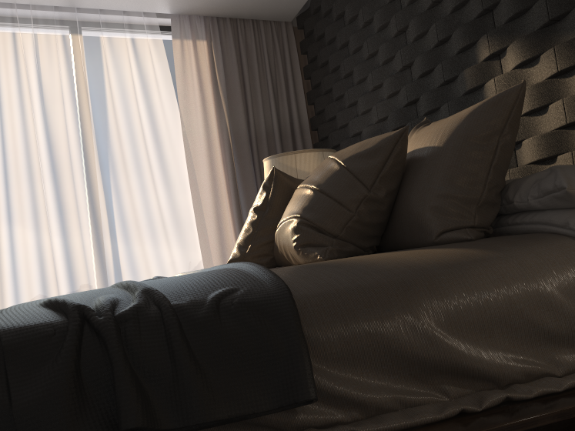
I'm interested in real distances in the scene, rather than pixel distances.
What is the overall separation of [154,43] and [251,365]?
3.94 metres

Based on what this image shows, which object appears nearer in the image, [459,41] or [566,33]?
[566,33]

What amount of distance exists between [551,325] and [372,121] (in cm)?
271

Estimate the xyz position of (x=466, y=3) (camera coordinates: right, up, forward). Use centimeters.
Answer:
(82, 97, 301)

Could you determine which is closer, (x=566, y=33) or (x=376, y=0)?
(x=566, y=33)

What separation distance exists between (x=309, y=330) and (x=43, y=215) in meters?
3.33

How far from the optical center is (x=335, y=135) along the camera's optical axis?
4670 millimetres

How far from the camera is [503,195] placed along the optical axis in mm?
2140

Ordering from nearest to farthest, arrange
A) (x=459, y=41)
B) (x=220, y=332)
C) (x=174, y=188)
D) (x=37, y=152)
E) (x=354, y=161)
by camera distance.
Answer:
(x=220, y=332) < (x=354, y=161) < (x=459, y=41) < (x=37, y=152) < (x=174, y=188)

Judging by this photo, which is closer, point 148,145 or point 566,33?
point 566,33

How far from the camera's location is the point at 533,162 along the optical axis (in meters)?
2.65

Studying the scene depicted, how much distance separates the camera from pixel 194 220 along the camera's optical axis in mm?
4816

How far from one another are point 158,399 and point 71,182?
11.2ft

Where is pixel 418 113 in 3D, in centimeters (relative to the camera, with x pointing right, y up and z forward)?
(70, 55, 357)

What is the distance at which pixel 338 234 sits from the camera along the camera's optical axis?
2149 millimetres

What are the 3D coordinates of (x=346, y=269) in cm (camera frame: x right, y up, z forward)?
(14, -13, 163)

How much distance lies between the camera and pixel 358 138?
14.4ft

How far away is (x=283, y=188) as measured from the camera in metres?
2.53

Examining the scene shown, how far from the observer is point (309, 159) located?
3.73m

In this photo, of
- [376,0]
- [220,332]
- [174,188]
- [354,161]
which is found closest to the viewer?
[220,332]

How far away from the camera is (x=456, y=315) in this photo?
59.2 inches

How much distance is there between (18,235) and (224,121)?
1.54 m

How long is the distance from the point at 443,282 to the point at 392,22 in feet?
8.11
